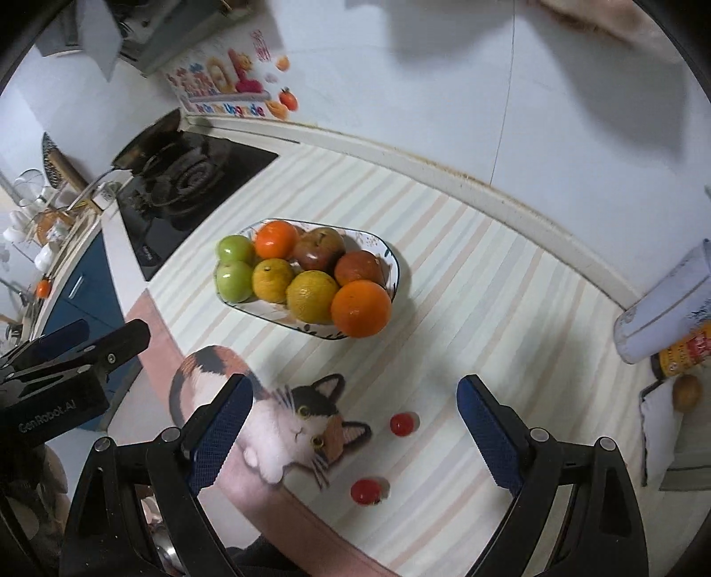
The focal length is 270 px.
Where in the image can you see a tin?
[687,349]

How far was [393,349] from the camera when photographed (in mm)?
321

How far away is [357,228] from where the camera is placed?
0.409 m

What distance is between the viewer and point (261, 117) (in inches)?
22.73

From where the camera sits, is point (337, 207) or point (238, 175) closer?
point (337, 207)

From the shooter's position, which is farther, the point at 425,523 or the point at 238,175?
the point at 238,175

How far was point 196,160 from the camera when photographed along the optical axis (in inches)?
22.89

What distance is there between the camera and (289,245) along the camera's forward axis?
36.4 centimetres

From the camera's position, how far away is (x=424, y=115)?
0.322 meters

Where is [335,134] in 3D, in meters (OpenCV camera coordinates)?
(-0.037, -0.336, 0.478)

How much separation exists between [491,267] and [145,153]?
0.981m

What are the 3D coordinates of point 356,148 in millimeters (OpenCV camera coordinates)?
(5, -292, 467)

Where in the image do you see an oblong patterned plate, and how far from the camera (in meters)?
(396, 266), 0.335 meters

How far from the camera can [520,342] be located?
29.5 centimetres

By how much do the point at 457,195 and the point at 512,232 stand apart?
4.15 inches

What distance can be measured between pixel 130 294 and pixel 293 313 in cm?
43.9

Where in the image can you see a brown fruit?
(687, 392)

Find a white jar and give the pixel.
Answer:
[662, 306]

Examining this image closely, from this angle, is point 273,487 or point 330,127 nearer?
point 273,487

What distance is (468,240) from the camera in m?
0.369

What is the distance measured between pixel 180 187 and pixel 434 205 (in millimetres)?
599
